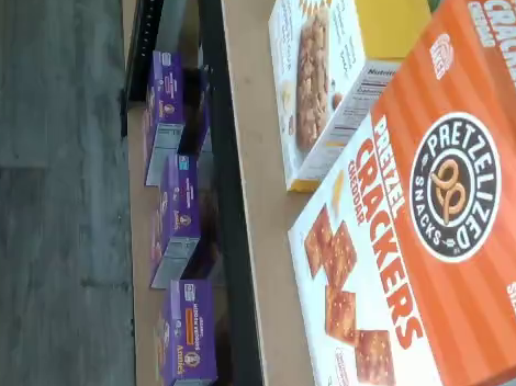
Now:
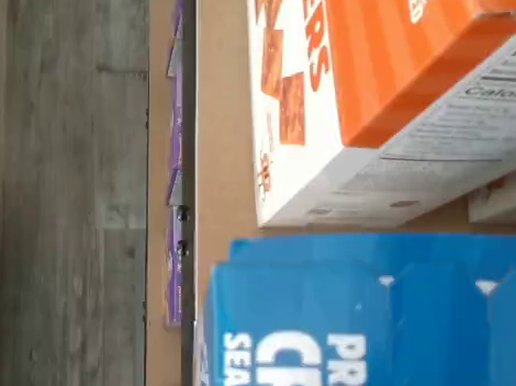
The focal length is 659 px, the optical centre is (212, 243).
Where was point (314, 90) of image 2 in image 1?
[404, 347]
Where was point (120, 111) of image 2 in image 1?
[104, 322]
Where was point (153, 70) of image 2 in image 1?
[137, 286]
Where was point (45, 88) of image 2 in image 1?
[32, 305]
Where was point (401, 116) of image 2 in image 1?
[503, 379]
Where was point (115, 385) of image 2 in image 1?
out of view
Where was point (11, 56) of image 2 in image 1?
[0, 277]
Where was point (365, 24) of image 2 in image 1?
[464, 312]
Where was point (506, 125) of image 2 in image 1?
out of view
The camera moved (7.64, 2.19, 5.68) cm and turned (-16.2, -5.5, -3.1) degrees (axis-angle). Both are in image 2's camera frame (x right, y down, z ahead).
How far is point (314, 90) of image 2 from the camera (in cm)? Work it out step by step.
In image 1: (404, 347)
Lens distortion: small
Without the rotation = (404, 347) rotated by (16.2, 5.5, 3.1) degrees = (473, 172)
Parallax in x = 473 − 314 = 159 px
Pixels from centre = 473 − 212 = 261 px
Depth = (focal length × move right − pixels from centre × move ahead) ÷ parallax = (659 × 7.64 − 261 × 5.68) ÷ 159 = (5034.76 − 1482.48) ÷ 159 = 3552.28 ÷ 159 = 22.3 cm
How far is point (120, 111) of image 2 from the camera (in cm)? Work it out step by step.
In image 1: (104, 322)
Lens distortion: small
Without the rotation = (104, 322) rotated by (16.2, 5.5, 3.1) degrees = (169, 130)
Parallax in x = 169 − 120 = 49 px
Pixels from centre = 169 − 212 = -43 px
Depth = (focal length × move right − pixels from centre × move ahead) ÷ parallax = (659 × 7.64 − (-43) × 5.68) ÷ 49 = (5034.76 − (-244.24)) ÷ 49 = 5279 ÷ 49 = 107.7 cm
